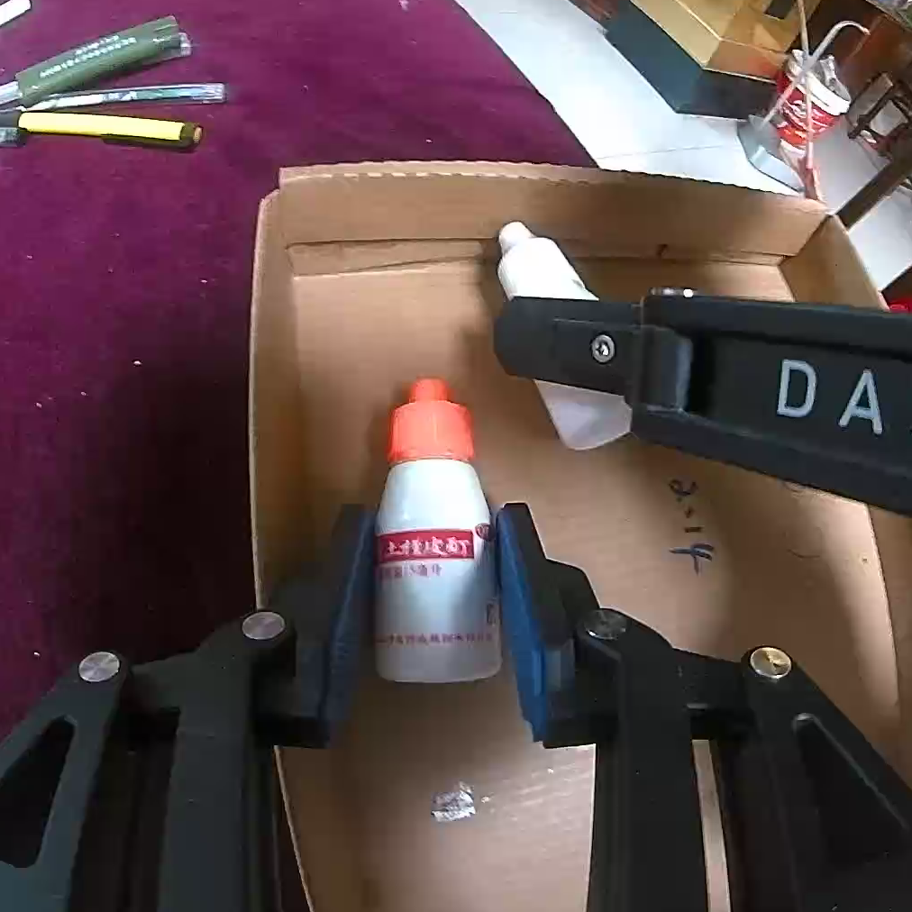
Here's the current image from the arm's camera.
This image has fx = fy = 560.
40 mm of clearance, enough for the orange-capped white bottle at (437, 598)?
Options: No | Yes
Yes
